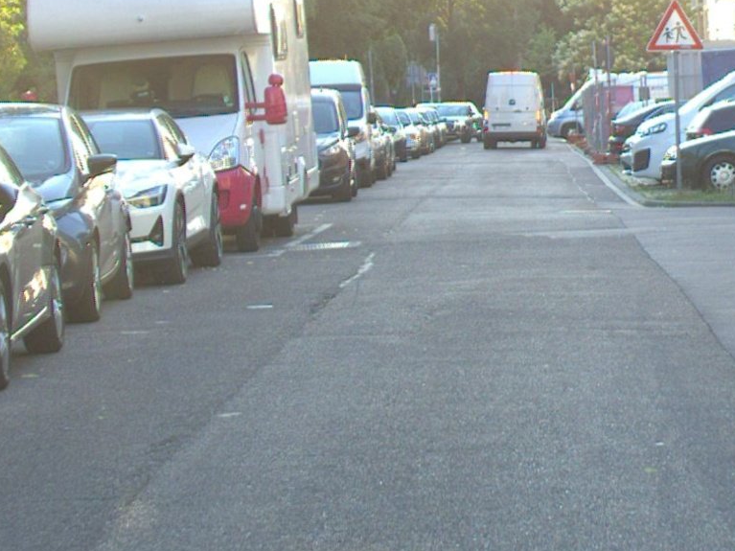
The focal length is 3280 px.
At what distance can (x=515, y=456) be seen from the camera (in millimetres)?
13189

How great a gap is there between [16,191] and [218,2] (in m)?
14.7

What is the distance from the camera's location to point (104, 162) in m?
23.1

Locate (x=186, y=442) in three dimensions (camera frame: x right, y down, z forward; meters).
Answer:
(-0.76, 0.70, 13.94)

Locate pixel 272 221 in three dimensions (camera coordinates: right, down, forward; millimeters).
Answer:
(-946, -535, 32823)

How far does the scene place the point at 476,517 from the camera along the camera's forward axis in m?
11.4

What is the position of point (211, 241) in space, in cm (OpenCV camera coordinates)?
(-129, -27, 2730)

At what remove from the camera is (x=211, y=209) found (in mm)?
27441

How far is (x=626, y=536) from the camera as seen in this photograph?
11.0 meters

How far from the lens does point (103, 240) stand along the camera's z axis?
74.4 ft

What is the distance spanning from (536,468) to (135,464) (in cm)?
163

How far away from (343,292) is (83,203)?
12.7ft

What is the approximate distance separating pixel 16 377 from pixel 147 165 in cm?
958

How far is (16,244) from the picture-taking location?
1721 centimetres

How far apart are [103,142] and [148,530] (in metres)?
12.5

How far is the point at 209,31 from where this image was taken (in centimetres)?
3352

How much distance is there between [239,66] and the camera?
34240 mm
